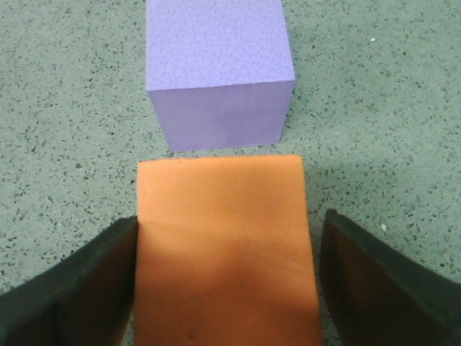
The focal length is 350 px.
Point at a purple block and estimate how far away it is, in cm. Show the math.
Pixel: (220, 78)
Edge pixels: (147, 75), (294, 75)
Size in the image = 294 - 147 = 147 px
Physical size ≈ 5.9 cm
Depth = focal length * physical size / size in the image = 350 * 5.9 / 147 = 14.0 cm
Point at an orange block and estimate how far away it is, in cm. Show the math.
Pixel: (225, 272)
Edge pixels: (138, 250), (311, 250)
Size in the image = 311 - 138 = 173 px
Physical size ≈ 5.1 cm
Depth = focal length * physical size / size in the image = 350 * 5.1 / 173 = 10.3 cm
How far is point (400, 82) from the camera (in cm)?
21.1
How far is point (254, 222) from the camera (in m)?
0.107
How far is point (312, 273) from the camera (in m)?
0.102
